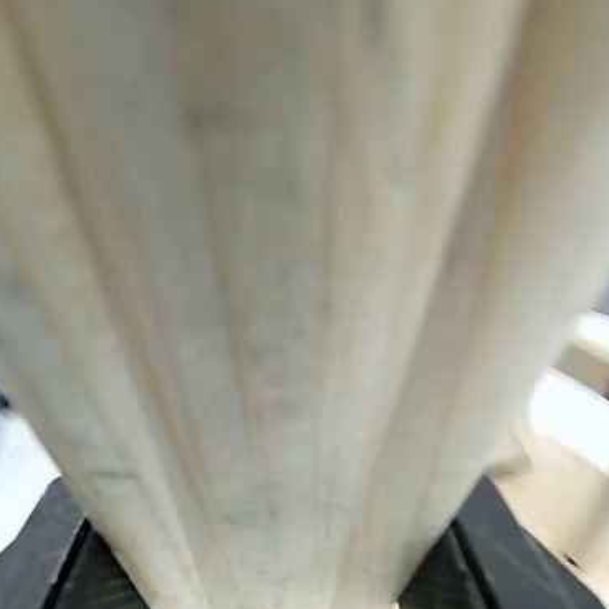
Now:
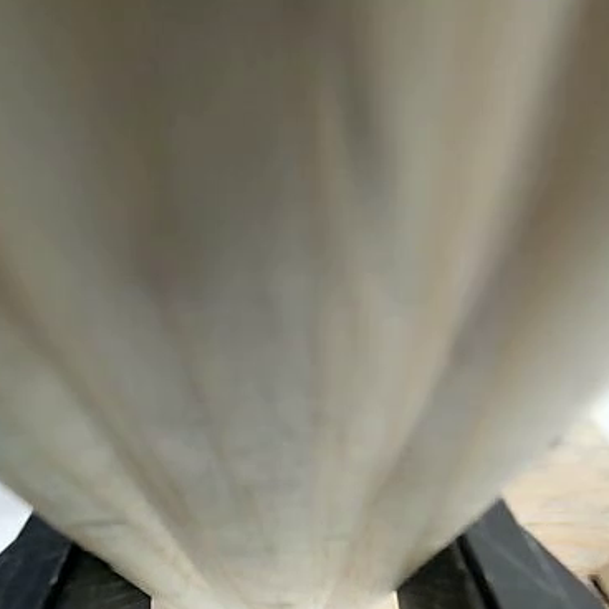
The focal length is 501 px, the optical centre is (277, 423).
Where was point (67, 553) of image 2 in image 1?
on the gripper
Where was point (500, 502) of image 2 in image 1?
on the gripper
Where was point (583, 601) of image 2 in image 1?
on the gripper
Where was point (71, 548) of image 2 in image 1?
on the gripper
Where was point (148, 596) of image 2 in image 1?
on the gripper
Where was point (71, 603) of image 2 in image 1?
on the gripper
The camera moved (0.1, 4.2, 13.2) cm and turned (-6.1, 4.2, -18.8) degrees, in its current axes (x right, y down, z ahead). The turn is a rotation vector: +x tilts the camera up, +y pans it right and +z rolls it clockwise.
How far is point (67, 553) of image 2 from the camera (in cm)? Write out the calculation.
Match in image 1: it moves with the camera, so can't triangulate
Estimated depth ~ 6.4 cm
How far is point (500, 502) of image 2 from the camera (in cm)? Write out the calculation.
Match in image 1: it moves with the camera, so can't triangulate
Estimated depth ~ 6.9 cm
